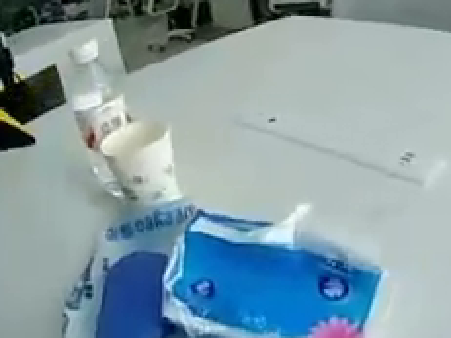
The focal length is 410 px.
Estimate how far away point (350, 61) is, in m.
0.771
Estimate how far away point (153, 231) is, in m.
0.374
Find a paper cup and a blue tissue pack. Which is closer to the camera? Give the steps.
Paper cup: at (133, 149), depth ≈ 40.2 cm
Blue tissue pack: at (264, 286), depth ≈ 26.8 cm
Compare the depths: 26.8 < 40.2
Closer to the camera: blue tissue pack
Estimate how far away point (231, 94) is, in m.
0.682
